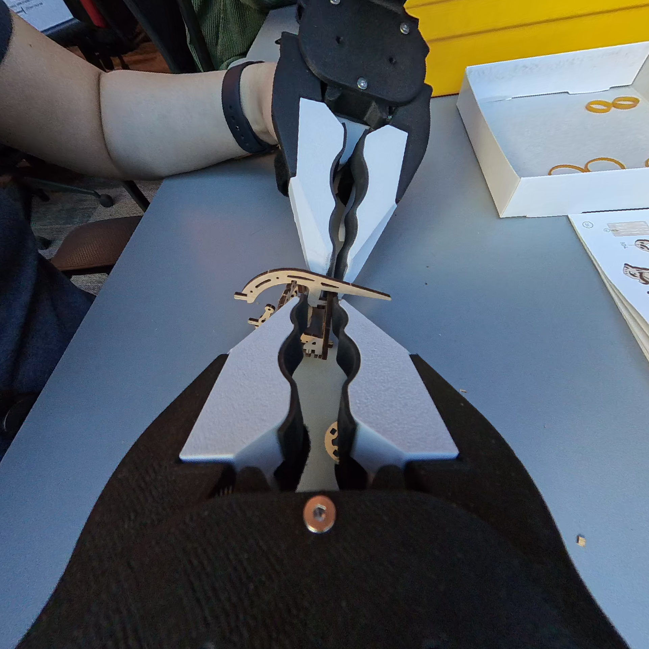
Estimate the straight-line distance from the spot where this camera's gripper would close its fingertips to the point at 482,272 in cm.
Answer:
12.3

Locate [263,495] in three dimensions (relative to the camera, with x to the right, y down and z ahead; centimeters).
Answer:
(-1.2, 3.3, 5.3)

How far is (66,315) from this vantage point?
23.7cm

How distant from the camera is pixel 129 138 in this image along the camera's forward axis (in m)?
0.27

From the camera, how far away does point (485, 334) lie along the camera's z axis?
17.1 cm

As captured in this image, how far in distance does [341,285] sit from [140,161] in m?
0.29

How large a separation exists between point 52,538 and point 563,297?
328mm

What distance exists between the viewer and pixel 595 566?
0.375 feet

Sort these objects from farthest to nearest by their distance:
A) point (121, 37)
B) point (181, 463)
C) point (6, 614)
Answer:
point (121, 37)
point (6, 614)
point (181, 463)

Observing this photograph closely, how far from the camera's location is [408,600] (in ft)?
0.13

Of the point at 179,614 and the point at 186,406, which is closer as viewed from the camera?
the point at 179,614

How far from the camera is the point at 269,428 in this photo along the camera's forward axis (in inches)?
2.75

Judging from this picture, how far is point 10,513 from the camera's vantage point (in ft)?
0.50

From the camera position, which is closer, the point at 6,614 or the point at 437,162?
the point at 6,614

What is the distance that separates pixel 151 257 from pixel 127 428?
14.9cm

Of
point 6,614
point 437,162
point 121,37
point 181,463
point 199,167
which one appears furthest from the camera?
point 121,37

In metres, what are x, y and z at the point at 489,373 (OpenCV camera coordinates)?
(0.096, 0.029, 0.159)

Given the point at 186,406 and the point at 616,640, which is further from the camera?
the point at 186,406

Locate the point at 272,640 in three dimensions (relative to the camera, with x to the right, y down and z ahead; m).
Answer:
(-0.007, 0.043, 0.037)

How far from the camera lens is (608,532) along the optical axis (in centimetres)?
11.9

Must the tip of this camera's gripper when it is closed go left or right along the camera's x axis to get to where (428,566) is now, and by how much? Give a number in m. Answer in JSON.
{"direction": "right", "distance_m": 0.018}

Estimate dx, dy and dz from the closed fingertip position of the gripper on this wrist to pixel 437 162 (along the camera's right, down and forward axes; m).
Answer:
(0.109, -0.142, 0.107)

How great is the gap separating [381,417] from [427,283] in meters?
0.15

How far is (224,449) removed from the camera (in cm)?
6.5

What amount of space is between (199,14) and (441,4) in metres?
0.81

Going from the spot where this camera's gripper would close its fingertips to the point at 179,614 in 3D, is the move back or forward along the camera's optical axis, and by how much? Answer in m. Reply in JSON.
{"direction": "back", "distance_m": 0.114}

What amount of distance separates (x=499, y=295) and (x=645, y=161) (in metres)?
0.19
